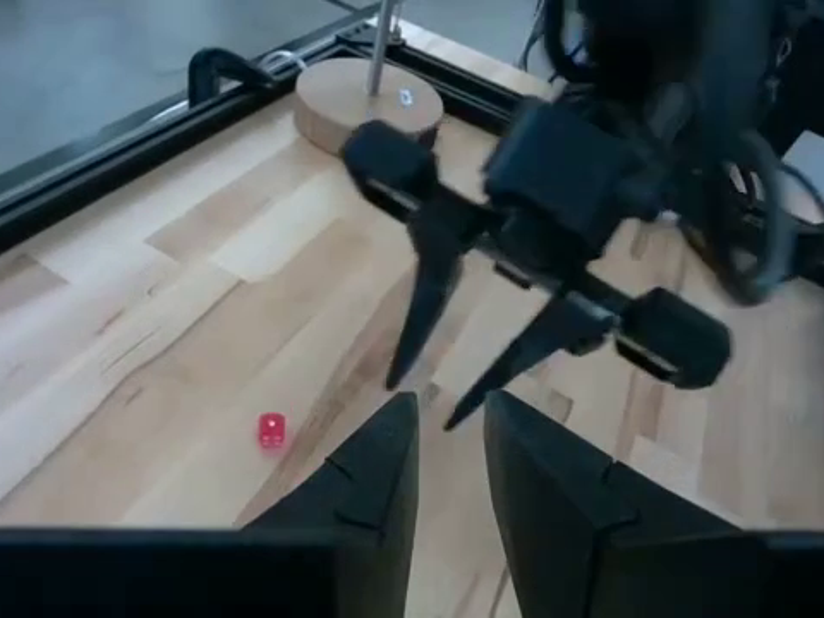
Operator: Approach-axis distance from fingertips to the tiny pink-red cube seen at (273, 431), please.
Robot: 16.8 cm
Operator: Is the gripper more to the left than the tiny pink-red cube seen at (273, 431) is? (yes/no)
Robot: no
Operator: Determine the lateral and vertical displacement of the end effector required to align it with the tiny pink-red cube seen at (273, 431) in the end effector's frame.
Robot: left 8.3 cm, down 10.9 cm
